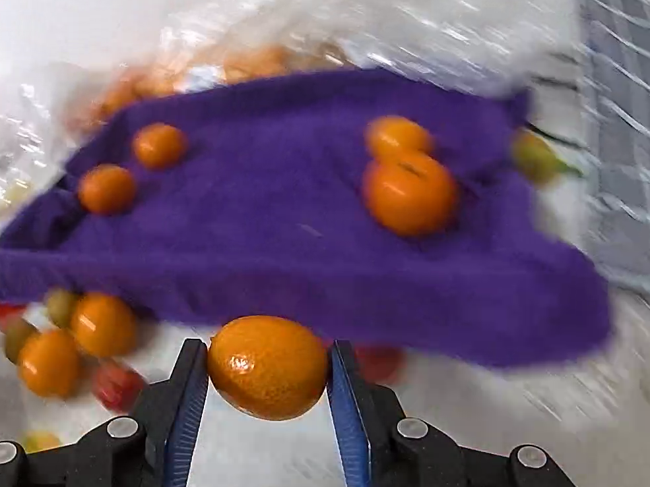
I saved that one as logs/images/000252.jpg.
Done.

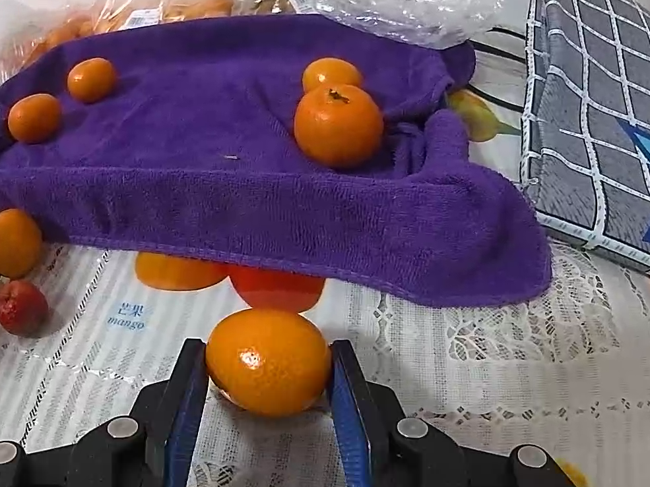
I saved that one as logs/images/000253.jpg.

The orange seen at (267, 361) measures 3.5cm across.
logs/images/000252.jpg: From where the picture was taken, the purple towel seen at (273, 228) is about 22.9cm away.
